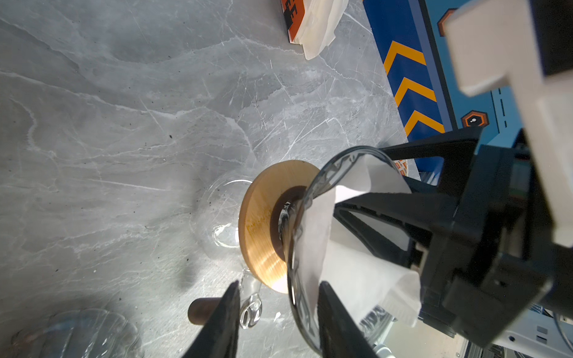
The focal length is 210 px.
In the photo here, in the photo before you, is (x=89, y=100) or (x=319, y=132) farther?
(x=319, y=132)

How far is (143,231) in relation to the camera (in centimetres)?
21.1

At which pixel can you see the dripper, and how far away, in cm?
[260,225], 15.1 cm

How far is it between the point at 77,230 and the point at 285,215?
0.192 meters

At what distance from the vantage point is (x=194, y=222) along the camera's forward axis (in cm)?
23.9

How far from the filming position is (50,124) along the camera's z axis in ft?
0.564

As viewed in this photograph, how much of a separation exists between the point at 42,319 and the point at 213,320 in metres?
0.221

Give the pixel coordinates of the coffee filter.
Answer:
(311,238)

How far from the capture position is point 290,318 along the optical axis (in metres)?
0.315

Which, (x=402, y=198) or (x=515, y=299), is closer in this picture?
(x=515, y=299)

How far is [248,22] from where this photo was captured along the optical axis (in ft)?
0.908

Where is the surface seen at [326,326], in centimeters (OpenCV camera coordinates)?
(1.5, 5.3, 8.1)

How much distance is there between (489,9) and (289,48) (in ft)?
0.948

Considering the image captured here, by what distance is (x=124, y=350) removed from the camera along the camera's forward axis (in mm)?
173

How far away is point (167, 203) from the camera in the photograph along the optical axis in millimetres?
223

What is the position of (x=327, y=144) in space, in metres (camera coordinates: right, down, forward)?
(0.069, -0.057, 0.359)

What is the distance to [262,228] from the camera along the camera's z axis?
0.496 feet

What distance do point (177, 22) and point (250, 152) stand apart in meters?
0.161

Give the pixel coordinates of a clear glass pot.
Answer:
(216,219)

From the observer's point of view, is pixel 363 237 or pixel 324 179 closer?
pixel 324 179
